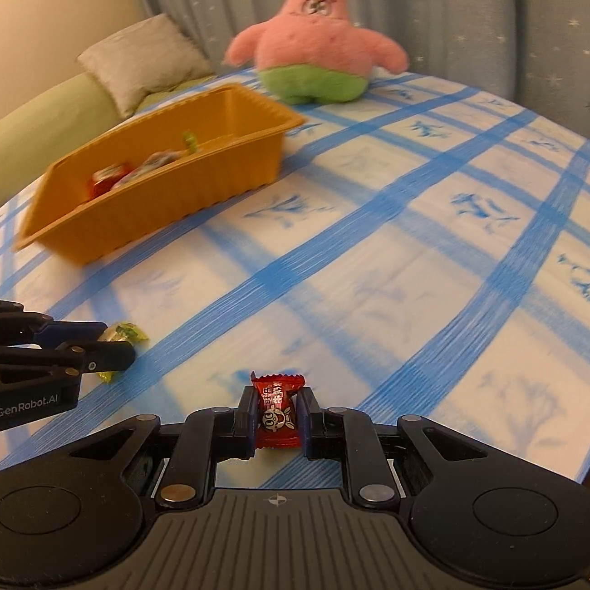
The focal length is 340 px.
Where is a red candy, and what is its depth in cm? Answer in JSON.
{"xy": [276, 429], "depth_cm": 13.8}
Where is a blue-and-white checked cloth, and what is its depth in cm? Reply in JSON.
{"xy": [437, 253], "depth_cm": 21.8}
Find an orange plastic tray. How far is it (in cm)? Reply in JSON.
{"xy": [238, 128], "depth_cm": 37.7}
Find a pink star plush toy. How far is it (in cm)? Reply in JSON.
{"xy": [309, 54], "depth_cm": 33.4}
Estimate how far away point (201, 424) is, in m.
0.086
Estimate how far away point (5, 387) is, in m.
0.102
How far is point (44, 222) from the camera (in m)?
0.273
